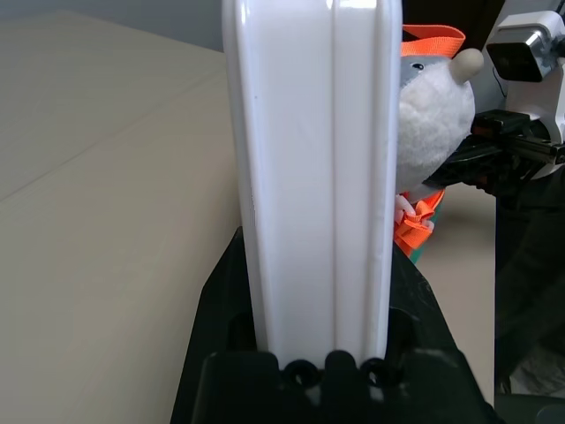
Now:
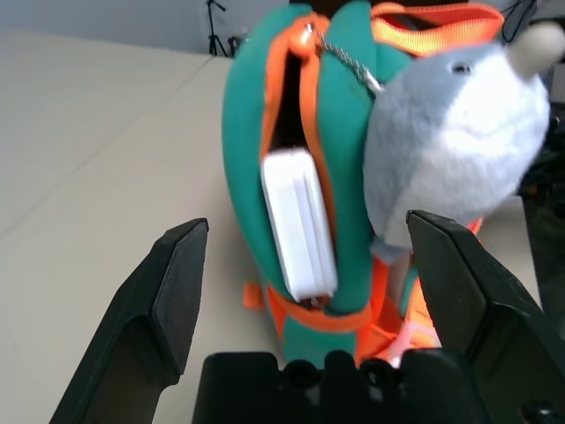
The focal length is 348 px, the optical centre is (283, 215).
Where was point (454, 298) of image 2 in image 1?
on the gripper
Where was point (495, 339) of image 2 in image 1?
on the gripper
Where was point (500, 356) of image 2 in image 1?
on the gripper
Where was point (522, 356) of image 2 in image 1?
on the gripper
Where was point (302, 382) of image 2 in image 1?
on the gripper
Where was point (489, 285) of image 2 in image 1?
on the gripper
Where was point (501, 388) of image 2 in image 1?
on the gripper
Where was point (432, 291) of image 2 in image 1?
on the gripper
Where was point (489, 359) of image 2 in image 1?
on the gripper
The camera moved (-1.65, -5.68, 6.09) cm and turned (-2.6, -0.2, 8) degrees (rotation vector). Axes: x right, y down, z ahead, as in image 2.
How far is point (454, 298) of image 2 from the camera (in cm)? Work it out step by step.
Match in image 1: it moves with the camera, so can't triangulate
Estimated depth ~ 8.8 cm
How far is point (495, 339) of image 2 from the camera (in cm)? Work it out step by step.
Match in image 1: it moves with the camera, so can't triangulate
Estimated depth ~ 7.5 cm
